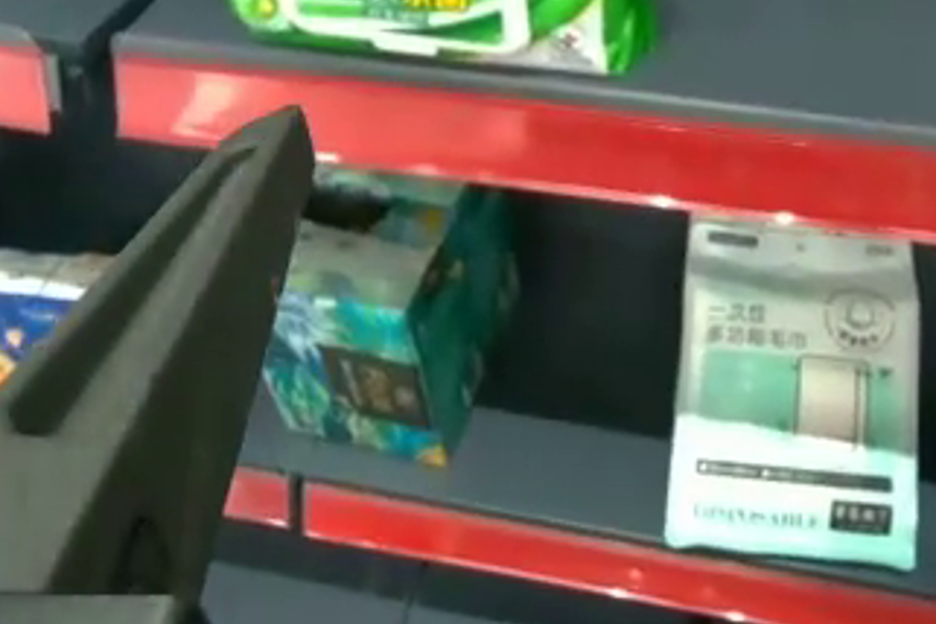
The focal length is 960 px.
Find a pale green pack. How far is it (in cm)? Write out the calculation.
Location: (791, 377)
Edge pixels: (676, 381), (917, 403)
Size in the image = √((917 − 676)² + (403 − 381)²) = 242 px
Actual size ≈ 17.3 cm
Depth = focal length × actual size / size in the image = 960 × 17.3 / 242 = 68.6 cm
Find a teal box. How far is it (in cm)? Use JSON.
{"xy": [383, 322], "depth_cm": 61.7}
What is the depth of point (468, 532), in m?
0.705
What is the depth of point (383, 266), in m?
0.630
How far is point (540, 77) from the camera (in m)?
0.426
